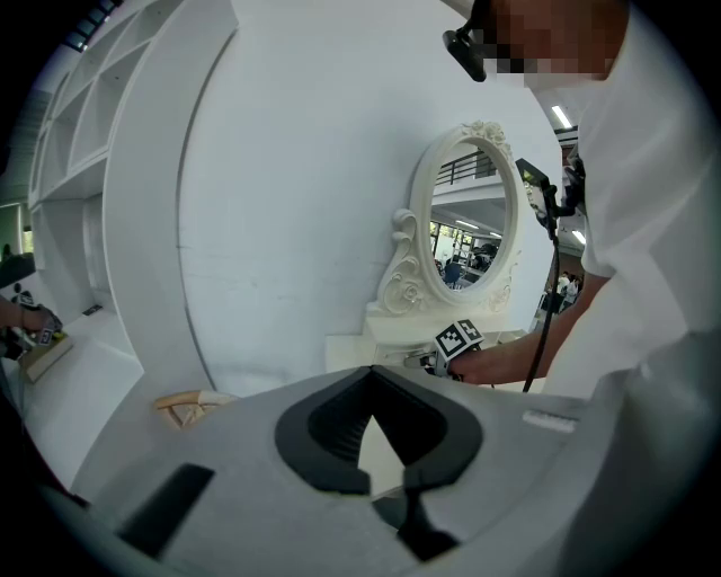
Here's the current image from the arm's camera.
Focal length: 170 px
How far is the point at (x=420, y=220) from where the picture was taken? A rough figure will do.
Approximately 46 centimetres.

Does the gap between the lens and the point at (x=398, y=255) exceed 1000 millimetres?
Nope

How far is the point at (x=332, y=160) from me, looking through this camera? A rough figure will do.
I'd estimate 41 centimetres.

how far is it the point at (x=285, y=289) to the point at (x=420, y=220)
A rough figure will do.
roughly 45 centimetres

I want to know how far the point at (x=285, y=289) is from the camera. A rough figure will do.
50 centimetres from the camera.

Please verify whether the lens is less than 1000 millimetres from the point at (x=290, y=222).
Yep

